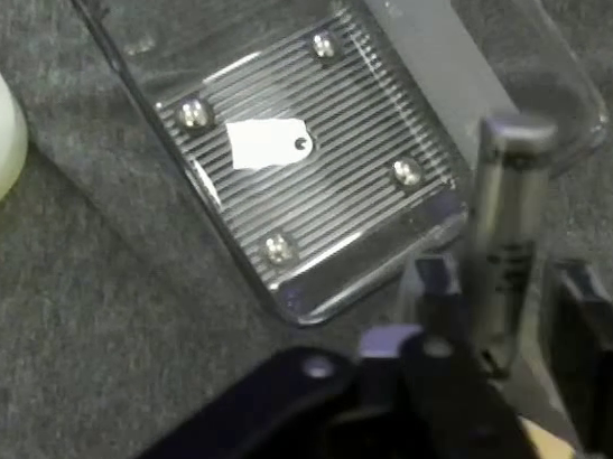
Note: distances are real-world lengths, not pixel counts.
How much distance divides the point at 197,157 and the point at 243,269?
1.51 inches

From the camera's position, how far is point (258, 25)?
27.1 cm

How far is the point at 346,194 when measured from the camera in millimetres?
265

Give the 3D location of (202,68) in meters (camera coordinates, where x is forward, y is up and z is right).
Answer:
(0.266, 0.052, -0.033)

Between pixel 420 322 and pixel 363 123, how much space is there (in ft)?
0.44

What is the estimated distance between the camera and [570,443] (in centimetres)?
24.1

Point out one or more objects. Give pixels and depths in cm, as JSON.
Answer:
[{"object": "blurred marker", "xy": [507, 228], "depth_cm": 15.2}]

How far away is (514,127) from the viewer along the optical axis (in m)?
0.15

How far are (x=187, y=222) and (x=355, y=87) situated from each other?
71 millimetres

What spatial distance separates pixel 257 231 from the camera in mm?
259

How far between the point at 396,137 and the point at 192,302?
8.5 centimetres

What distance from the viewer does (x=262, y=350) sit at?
25.2 cm

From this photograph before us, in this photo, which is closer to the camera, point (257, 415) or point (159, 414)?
point (257, 415)

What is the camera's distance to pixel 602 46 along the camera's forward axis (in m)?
0.29

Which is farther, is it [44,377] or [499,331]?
[44,377]

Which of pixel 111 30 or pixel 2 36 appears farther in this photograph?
pixel 2 36

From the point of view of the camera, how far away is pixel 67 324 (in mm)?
248

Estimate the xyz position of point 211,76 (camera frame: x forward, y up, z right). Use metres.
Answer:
(0.266, 0.049, -0.030)
